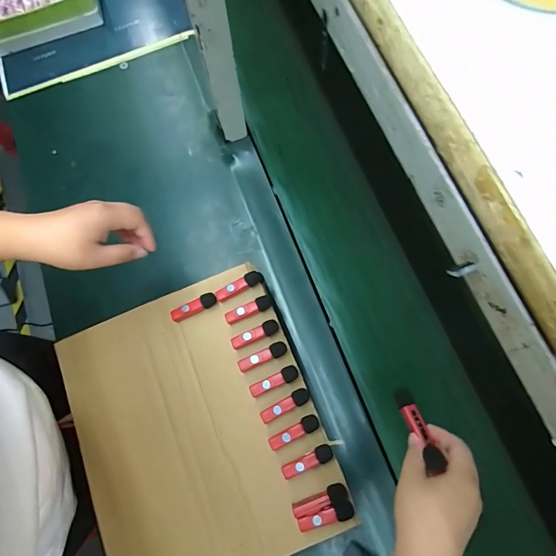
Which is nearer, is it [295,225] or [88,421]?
[88,421]

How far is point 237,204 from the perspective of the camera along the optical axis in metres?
0.622

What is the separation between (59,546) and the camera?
455 millimetres

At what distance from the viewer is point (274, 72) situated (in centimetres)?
71.2

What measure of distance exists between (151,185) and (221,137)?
15.3cm

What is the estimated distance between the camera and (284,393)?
1.532 feet

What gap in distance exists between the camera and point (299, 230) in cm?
62.4

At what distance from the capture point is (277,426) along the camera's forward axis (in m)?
0.459

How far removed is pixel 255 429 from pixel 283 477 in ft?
0.208

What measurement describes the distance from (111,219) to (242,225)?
252 millimetres

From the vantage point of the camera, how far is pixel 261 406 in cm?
46.7

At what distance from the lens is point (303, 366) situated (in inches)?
22.17

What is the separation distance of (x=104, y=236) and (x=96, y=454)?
1.049 feet

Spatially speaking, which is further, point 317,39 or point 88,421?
point 317,39

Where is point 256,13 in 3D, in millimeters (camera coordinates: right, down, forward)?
(-36, -438, 612)

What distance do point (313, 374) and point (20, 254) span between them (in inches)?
15.68

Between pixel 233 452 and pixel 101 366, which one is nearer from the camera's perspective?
pixel 233 452

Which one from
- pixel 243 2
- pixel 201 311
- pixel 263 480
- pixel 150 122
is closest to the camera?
pixel 263 480

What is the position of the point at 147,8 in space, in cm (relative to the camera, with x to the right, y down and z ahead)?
(-26.0, -53.5, 73.5)

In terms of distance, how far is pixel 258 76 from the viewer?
0.721m

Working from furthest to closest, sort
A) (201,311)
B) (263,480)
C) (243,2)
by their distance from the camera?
(243,2) → (201,311) → (263,480)

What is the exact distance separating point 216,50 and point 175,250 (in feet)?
0.985

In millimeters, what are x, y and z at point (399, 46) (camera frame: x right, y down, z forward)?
(47, -90, 143)
